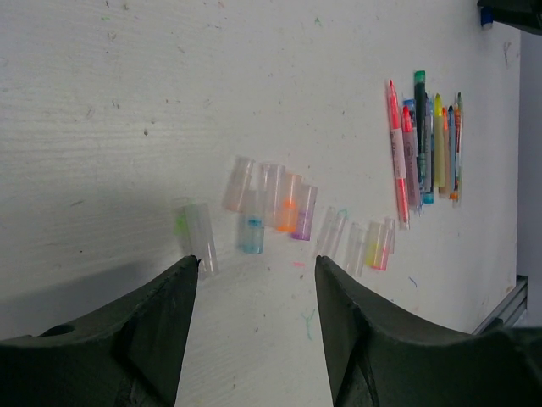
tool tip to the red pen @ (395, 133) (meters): 0.223
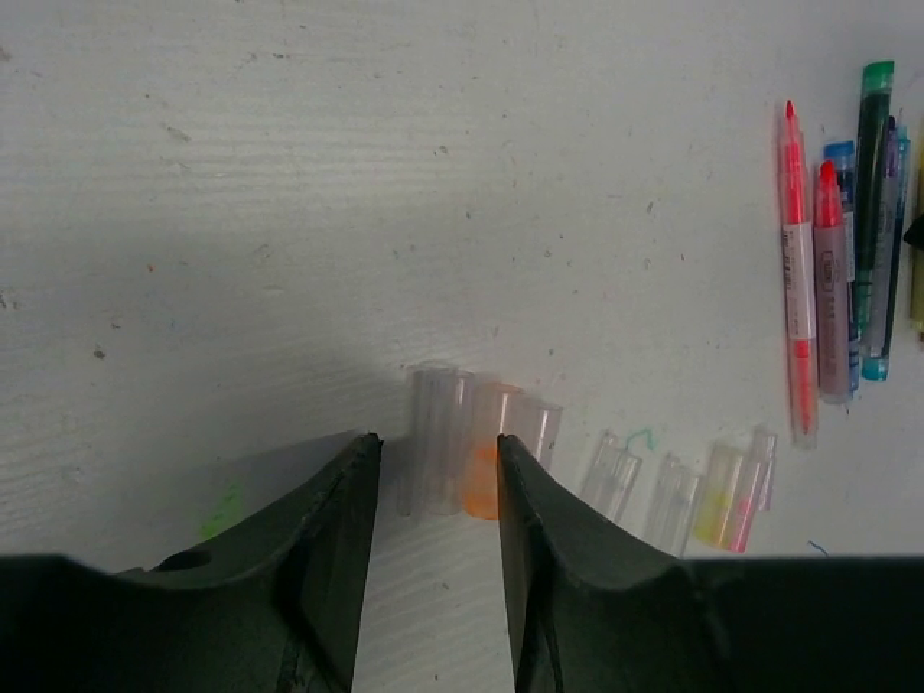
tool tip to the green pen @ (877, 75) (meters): 0.237
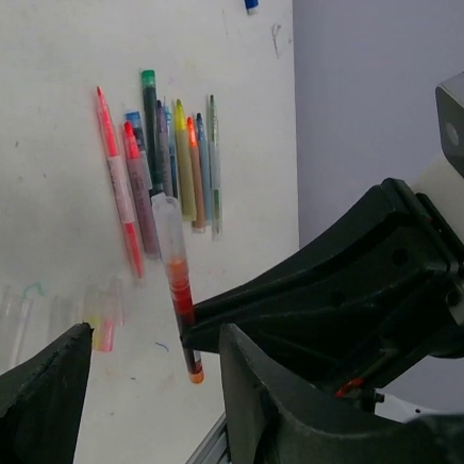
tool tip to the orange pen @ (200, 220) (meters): 0.250
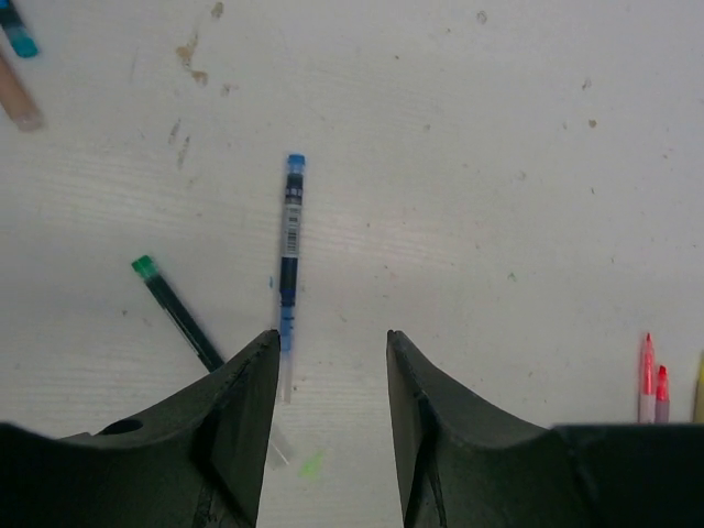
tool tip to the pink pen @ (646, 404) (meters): 0.291
